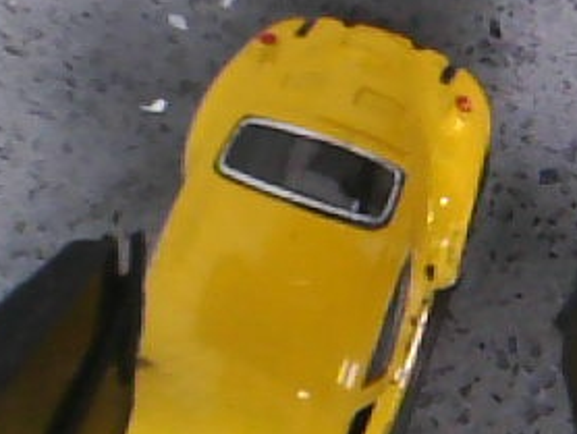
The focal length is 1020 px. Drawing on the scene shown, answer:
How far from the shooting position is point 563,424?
0.572 ft

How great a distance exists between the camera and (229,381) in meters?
0.14

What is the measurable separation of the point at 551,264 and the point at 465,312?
1.7cm

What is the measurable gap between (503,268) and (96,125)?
3.06 inches

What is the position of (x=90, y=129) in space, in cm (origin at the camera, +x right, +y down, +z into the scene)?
(-3.7, -1.6, 19.0)

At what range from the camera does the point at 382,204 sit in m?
0.14

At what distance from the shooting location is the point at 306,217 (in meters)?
0.14

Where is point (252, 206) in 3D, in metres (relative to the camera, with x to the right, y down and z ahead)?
(-0.005, -0.001, 0.139)

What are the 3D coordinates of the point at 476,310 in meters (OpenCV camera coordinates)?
(0.032, 0.016, 0.175)

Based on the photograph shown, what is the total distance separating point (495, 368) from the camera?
0.18 meters

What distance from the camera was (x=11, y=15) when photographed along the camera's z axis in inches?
7.53

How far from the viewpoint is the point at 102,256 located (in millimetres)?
113

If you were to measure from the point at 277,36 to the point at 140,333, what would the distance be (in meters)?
0.05

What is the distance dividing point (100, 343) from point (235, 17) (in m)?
0.08

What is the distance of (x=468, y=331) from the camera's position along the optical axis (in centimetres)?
17.6

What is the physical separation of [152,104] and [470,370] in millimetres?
73

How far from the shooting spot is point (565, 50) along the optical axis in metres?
0.16

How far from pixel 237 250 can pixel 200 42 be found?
57mm
